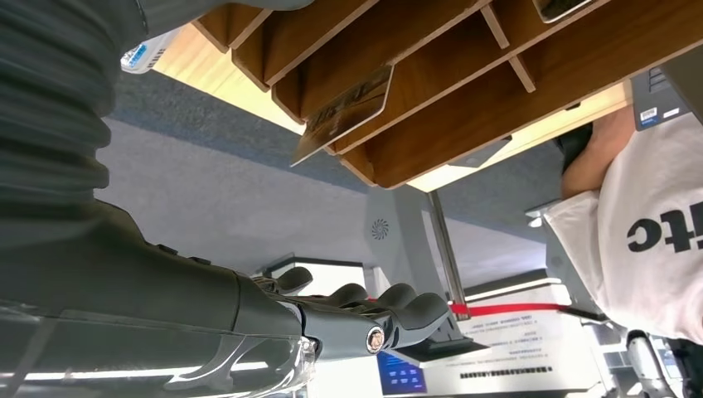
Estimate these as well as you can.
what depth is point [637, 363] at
From where the picture was taken, point [637, 363] is about 1.49 m away.
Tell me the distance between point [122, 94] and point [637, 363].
As the crow flies, point [122, 94] to point [637, 363] is 2.30 m.
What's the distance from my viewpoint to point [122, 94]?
In this image, the depth of point [122, 94] is roughly 1.39 m.
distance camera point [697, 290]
Relative to the camera, point [697, 290] sits at a depth of 0.67 m.
